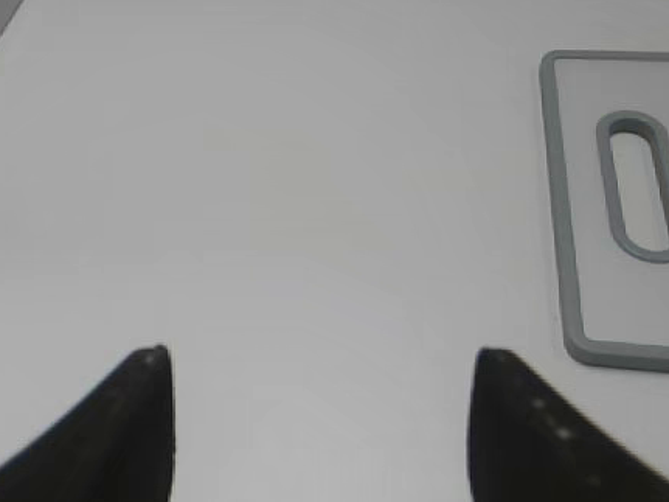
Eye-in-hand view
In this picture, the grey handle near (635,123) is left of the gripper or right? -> right
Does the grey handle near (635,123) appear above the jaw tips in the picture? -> yes
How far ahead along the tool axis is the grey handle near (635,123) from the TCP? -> about 13.6 in
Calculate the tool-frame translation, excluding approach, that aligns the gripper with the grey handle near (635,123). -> right by 7.6 in; down by 1.7 in
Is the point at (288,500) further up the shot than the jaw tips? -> no
